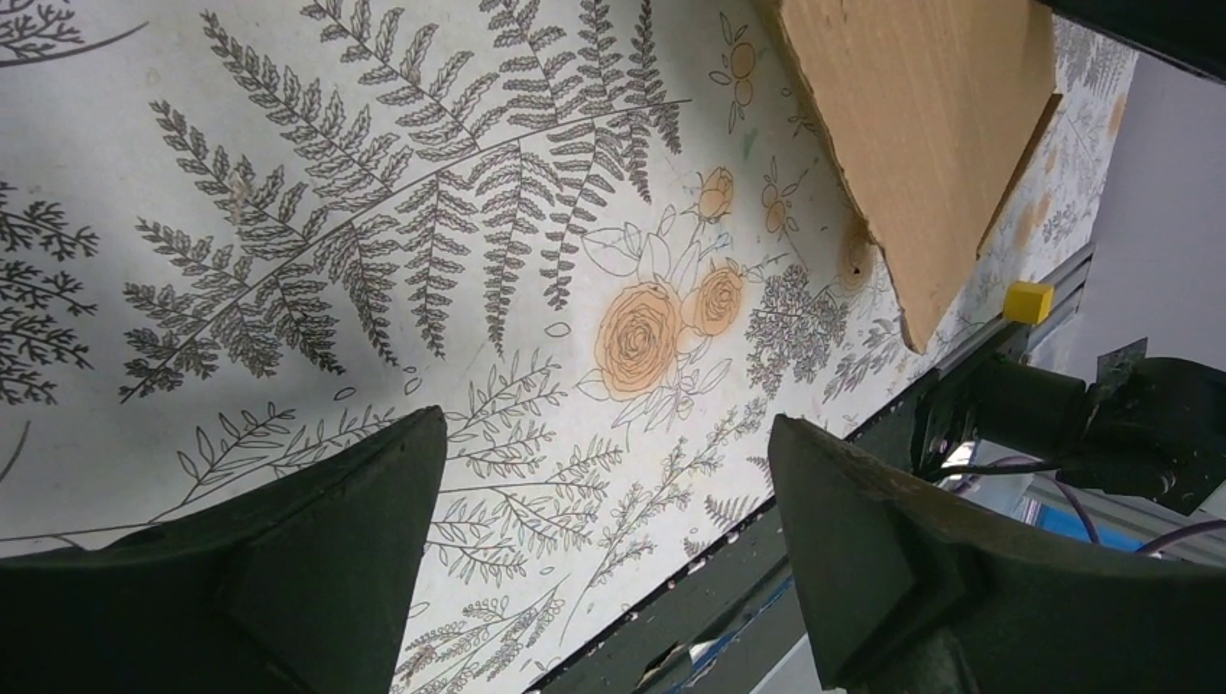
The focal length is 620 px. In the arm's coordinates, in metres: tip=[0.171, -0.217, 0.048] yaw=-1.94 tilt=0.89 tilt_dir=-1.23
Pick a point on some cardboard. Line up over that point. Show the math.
Cardboard: pixel (926, 75)
Going straight down, the gripper lands at: (511, 384)
Error right in the picture ~ 0.122 m
Error up in the picture ~ 0.085 m
Picture right, in the arm's axes = (cos(yaw), sin(yaw)) = (cos(-1.94), sin(-1.94)) = (-0.361, -0.933)
Picture up, in the arm's axes = (-sin(yaw), cos(yaw)) = (0.933, -0.361)
Move = error right * picture right + error up * picture up = 0.122 * (-0.361, -0.933) + 0.085 * (0.933, -0.361) = (0.035, -0.145) m
New position = tip + move = (0.171, -0.217) + (0.035, -0.145) = (0.206, -0.362) m
Length of the move = sqrt(0.035**2 + (-0.145)**2) = 0.149 m
Lined up to begin with (within 0.02 m)? 0.149 >= 0.02, so no
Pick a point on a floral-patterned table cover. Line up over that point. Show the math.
Floral-patterned table cover: pixel (367, 208)
Going straight down, the gripper lands at: (511, 384)
Error right in the picture ~ -0.035 m
Error up in the picture ~ 0.052 m
Picture right, in the arm's axes = (cos(yaw), sin(yaw)) = (cos(-1.94), sin(-1.94)) = (-0.361, -0.933)
Picture up, in the arm's axes = (-sin(yaw), cos(yaw)) = (0.933, -0.361)
Move = error right * picture right + error up * picture up = -0.035 * (-0.361, -0.933) + 0.052 * (0.933, -0.361) = (0.061, 0.014) m
New position = tip + move = (0.171, -0.217) + (0.061, 0.014) = (0.232, -0.203) m
Length of the move = sqrt(0.061**2 + 0.014**2) = 0.063 m
Lined up to begin with (within 0.02 m)? 0.063 >= 0.02, so no
